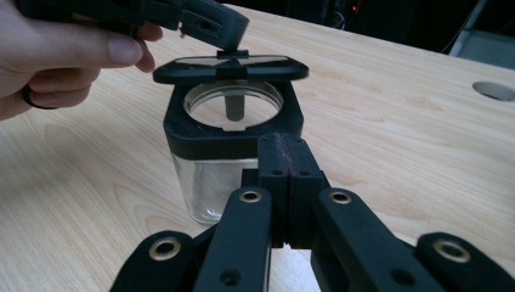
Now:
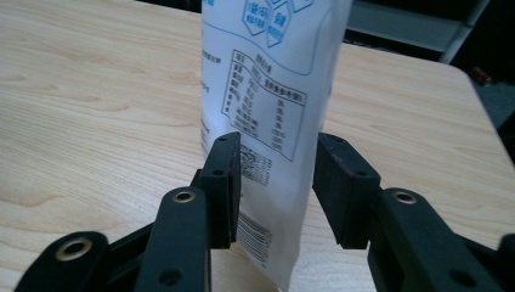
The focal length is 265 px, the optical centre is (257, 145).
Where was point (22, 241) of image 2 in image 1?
hidden
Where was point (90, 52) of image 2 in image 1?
[327, 70]
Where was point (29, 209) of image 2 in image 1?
[346, 187]
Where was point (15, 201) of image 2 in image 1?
[332, 178]
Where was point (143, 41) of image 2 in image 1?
[367, 66]
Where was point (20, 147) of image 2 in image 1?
[314, 137]
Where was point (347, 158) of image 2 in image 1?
on the gripper
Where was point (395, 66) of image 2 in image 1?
out of view
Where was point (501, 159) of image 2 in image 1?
out of view
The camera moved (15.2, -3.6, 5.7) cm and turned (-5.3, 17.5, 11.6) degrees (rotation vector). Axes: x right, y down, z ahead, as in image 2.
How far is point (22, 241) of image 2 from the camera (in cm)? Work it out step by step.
Same point in image 1: hidden, so can't triangulate
Depth by eye: about 15.2 cm
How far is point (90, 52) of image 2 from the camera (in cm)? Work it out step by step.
Same point in image 1: (327, 70)
Lens distortion: small
With the camera's turn undone = (327, 70) rotated by (5.3, -17.5, -11.6) degrees = (227, 40)
Parallax in x = 227 - 90 = 137 px
Pixels from centre = 227 - 257 = -30 px
Depth = (focal length * move right - pixels from centre * move ahead) / parallax = (265 * 15.2 - (-30) * 5.7) / 137 = (4028 - (-171)) / 137 = 4199 / 137 = 30.6 cm
